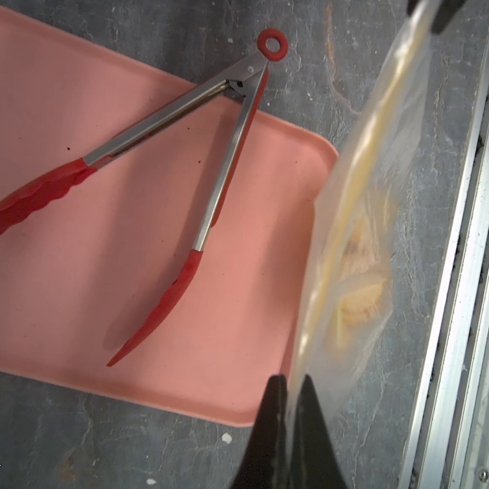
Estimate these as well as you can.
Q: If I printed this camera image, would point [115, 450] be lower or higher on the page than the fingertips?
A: lower
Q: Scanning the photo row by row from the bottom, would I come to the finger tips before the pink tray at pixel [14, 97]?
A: yes
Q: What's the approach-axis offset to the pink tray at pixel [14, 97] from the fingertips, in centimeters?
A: 16.7 cm
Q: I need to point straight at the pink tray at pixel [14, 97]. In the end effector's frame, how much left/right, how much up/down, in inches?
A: left by 7.9 in; up by 2.8 in
